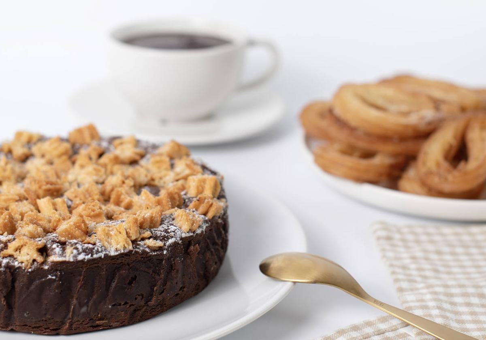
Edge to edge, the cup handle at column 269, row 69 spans 2.8 cm.
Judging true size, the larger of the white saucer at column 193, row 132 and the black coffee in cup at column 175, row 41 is the white saucer.
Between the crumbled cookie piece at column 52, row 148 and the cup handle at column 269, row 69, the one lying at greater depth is the cup handle.
